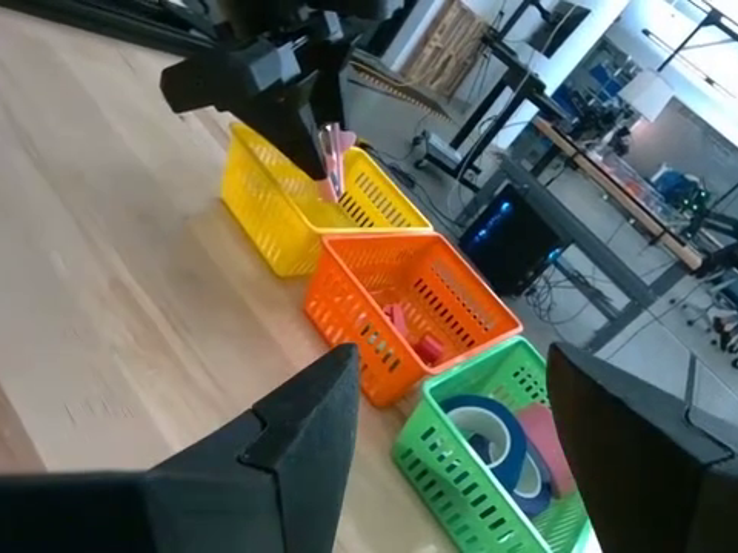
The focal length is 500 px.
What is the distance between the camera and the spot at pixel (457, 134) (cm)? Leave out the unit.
342.6
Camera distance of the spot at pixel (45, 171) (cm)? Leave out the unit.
31.0
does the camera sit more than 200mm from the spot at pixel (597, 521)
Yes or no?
no
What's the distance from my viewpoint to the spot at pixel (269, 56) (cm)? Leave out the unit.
25.3
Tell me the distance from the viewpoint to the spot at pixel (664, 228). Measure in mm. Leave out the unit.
2409
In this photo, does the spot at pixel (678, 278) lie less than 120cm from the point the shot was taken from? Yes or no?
no
